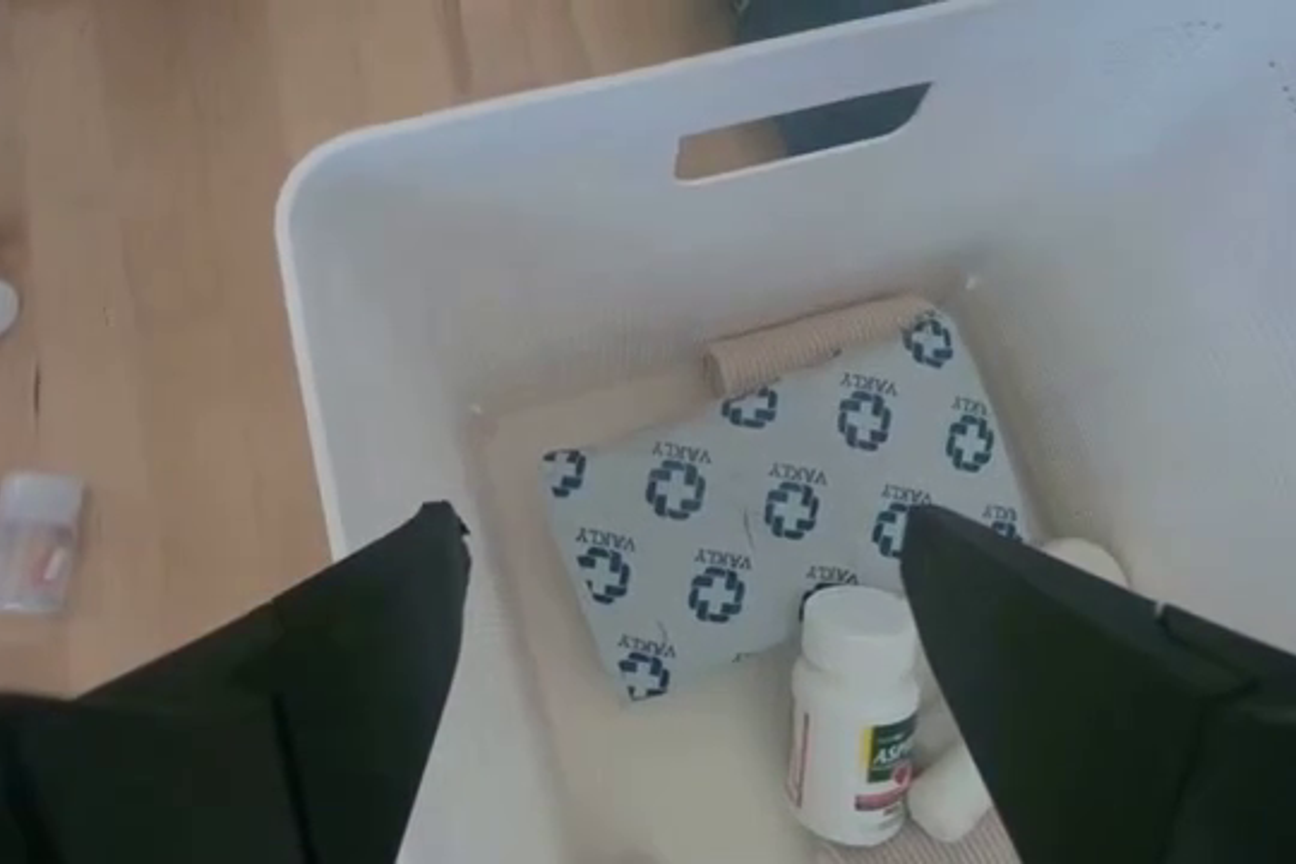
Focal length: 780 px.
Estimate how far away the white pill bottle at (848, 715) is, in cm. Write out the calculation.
Real size ≈ 4.7 cm
Edges: (793, 713), (918, 719)
Size in the image = sqrt((918 - 793)^2 + (719 - 713)^2) = 125 px
Depth = focal length * real size / size in the image = 780 * 4.7 / 125 = 29.3 cm
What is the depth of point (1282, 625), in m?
0.289
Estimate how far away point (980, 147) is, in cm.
27.7
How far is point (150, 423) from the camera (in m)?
0.384
